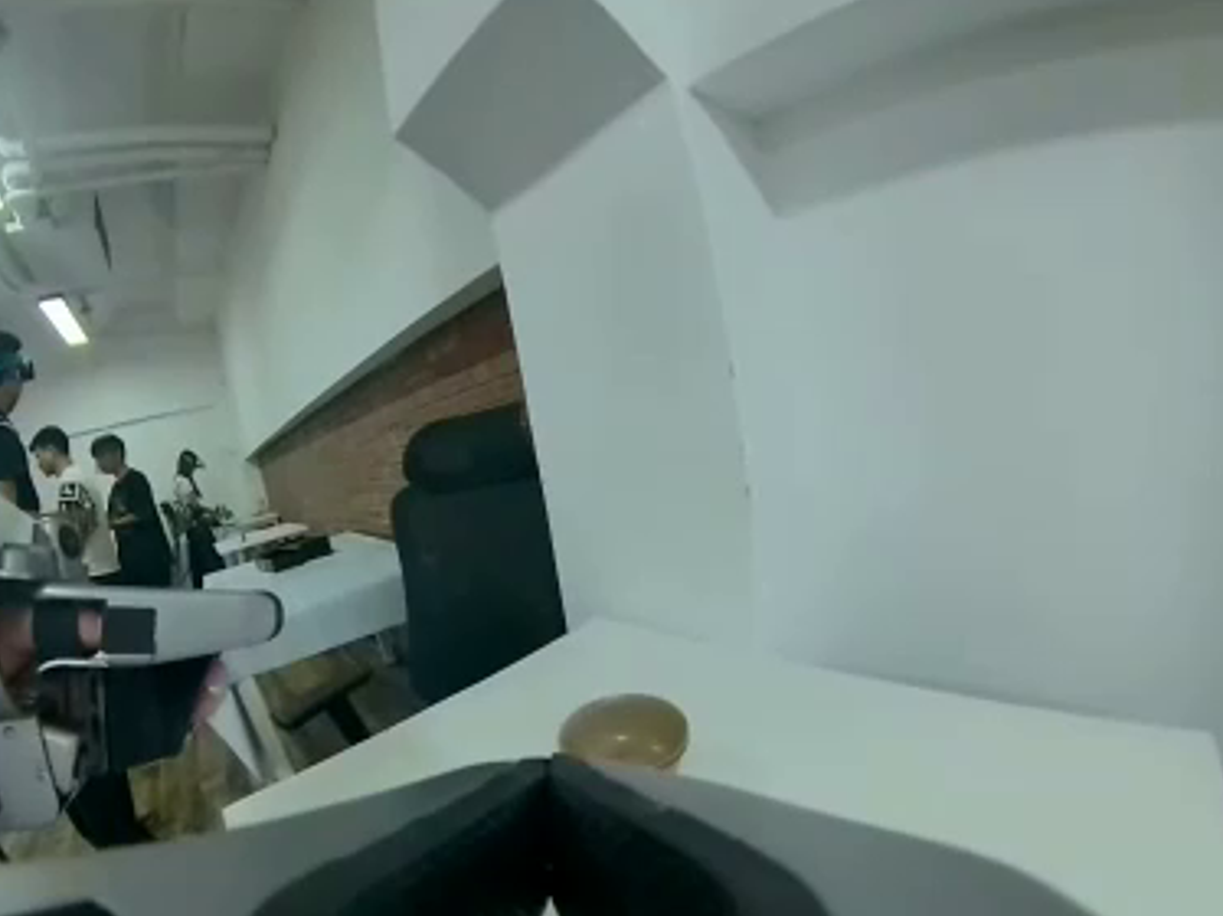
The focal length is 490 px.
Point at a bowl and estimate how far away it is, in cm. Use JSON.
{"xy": [626, 734], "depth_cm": 45.7}
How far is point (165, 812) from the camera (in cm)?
147.5
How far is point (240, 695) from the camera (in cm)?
113.1
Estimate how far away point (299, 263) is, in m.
1.803
